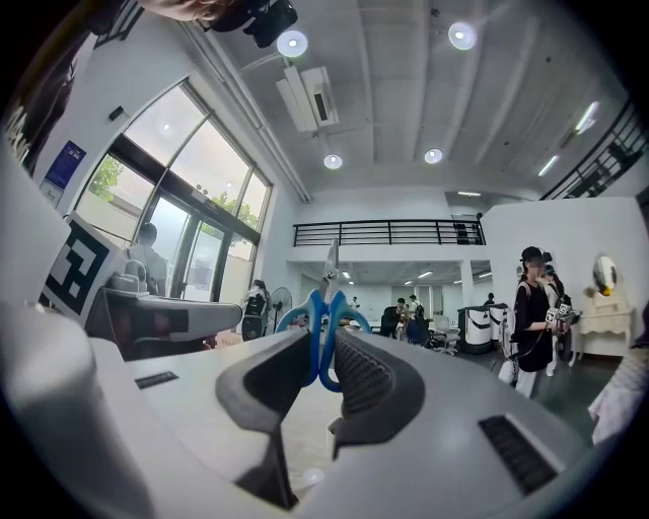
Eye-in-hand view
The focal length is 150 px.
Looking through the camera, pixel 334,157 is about 356.7 centimetres away.
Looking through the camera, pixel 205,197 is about 204.9 centimetres away.
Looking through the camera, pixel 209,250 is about 230.4 centimetres away.
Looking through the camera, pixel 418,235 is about 379.5 centimetres away.
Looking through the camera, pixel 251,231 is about 325.5 centimetres away.
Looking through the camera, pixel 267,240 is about 347.3 centimetres away.
